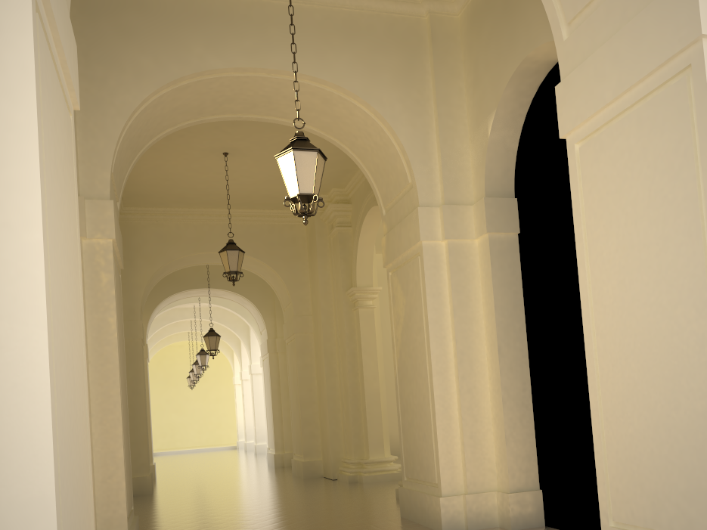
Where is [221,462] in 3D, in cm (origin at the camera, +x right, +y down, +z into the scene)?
(-507, 747, 2453)

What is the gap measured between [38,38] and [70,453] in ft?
6.28

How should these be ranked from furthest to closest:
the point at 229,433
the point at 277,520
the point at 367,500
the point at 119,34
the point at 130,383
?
the point at 229,433 > the point at 130,383 > the point at 367,500 > the point at 277,520 > the point at 119,34

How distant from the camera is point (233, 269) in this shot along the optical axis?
1254cm

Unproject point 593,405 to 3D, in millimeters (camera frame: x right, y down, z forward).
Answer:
(1845, 1069, 4956)

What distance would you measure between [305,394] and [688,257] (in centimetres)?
1274

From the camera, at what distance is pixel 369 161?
9558 mm

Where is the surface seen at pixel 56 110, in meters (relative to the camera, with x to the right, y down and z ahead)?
(-1.53, -0.78, 3.63)

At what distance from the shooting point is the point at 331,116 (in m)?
9.23

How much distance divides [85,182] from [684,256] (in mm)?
5987

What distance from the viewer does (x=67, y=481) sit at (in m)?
2.99

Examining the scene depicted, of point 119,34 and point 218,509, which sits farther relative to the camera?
point 218,509

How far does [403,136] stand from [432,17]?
160 cm

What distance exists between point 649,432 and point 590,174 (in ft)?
6.48

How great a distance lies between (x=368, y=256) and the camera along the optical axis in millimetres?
14729

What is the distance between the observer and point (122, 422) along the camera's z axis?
707 centimetres

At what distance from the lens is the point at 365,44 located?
8.75 metres

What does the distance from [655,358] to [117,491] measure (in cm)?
540

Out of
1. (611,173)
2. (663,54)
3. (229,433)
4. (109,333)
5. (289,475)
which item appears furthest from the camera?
(229,433)

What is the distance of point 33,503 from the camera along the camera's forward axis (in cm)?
262

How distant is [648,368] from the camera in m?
4.40

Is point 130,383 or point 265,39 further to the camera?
point 130,383

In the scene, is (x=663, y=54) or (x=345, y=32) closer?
(x=663, y=54)
